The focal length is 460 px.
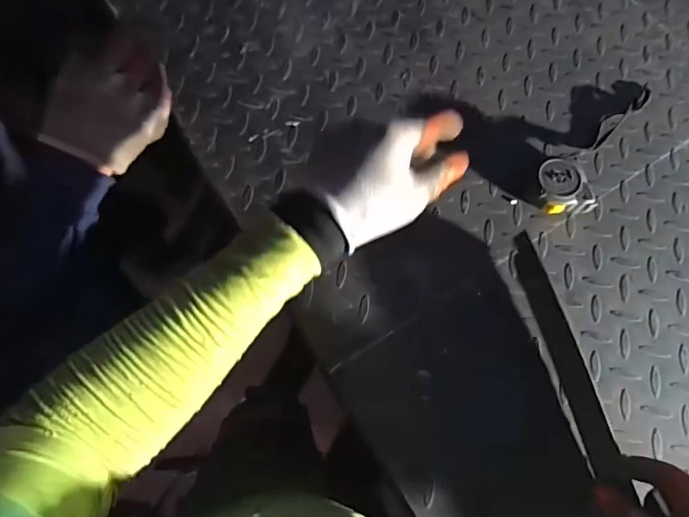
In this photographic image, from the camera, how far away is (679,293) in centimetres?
48.9

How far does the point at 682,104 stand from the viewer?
562 mm

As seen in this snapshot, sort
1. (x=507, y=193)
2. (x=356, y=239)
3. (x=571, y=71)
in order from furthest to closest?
(x=571, y=71), (x=507, y=193), (x=356, y=239)

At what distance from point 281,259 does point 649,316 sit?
1.294ft

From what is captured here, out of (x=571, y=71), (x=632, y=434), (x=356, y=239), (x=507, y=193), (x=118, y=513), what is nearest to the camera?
(x=356, y=239)

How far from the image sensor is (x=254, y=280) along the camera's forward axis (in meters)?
0.333

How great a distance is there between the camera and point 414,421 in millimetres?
443

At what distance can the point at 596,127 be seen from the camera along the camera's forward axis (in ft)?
1.806

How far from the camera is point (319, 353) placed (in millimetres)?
465

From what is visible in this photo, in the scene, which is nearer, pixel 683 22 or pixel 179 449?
pixel 683 22

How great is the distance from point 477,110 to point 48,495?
1.796ft

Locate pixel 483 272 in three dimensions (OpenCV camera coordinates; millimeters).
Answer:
(150, 15, 496)

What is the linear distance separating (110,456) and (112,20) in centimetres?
51.7

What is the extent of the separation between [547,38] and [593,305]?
351mm

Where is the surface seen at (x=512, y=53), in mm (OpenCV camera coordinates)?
(215, -262, 588)

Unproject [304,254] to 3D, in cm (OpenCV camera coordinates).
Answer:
(-3.0, -0.3, 34.4)

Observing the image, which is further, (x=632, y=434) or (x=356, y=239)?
(x=632, y=434)

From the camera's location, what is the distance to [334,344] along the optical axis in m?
0.467

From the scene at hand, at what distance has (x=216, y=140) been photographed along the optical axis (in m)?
0.532

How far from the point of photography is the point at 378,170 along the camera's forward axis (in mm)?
346

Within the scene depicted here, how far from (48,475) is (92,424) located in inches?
2.23

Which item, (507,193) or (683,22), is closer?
(507,193)

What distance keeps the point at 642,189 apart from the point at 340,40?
15.90 inches
